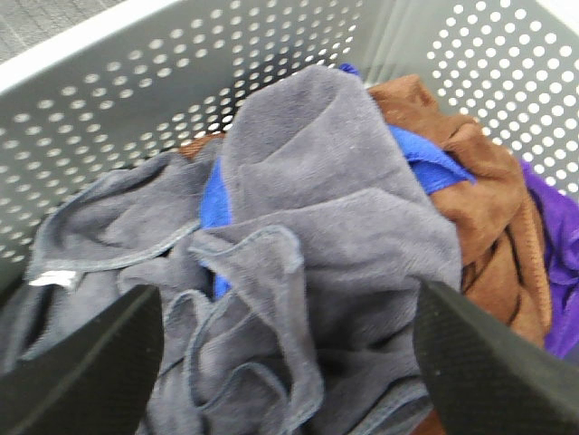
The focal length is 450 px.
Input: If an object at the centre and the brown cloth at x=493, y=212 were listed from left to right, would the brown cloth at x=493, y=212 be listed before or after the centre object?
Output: after
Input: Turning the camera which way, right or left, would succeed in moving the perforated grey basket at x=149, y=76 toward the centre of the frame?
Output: left
